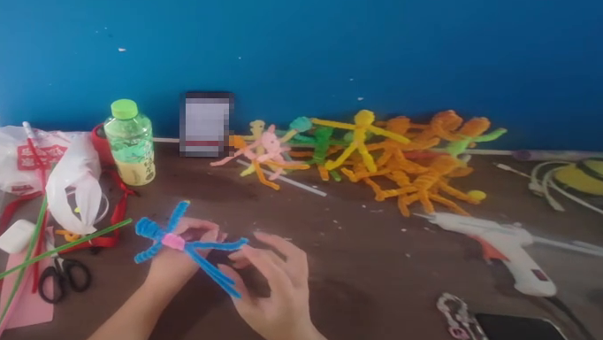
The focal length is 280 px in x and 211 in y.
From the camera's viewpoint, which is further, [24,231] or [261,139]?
[261,139]

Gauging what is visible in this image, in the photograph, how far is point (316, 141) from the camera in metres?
0.55

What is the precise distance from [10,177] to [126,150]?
0.22 m

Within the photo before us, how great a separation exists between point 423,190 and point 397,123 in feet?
0.45

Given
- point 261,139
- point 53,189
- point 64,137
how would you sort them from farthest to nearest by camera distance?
point 261,139 > point 64,137 > point 53,189

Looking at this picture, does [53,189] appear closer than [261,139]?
Yes

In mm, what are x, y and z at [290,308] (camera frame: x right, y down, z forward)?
(-12, 157, 292)

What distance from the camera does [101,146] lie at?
15.12 inches

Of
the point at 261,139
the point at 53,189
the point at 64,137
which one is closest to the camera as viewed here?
the point at 53,189

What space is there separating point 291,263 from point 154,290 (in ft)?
0.48

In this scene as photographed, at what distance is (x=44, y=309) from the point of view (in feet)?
0.89

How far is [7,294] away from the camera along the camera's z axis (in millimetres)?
256

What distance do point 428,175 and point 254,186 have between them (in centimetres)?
25.7

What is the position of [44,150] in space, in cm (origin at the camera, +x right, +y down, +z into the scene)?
(-38.4, -3.2, 33.8)

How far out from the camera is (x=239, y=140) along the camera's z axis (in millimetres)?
492

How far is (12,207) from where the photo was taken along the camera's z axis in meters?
0.31

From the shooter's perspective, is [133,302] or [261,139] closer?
[133,302]

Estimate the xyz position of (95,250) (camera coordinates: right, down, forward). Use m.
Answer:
(-0.257, 0.157, 0.333)

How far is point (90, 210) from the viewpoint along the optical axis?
343 millimetres

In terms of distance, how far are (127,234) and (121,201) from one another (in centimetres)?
7.3

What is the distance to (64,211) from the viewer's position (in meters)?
0.29

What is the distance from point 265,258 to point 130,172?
237 millimetres

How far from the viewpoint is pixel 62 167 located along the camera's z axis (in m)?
0.29
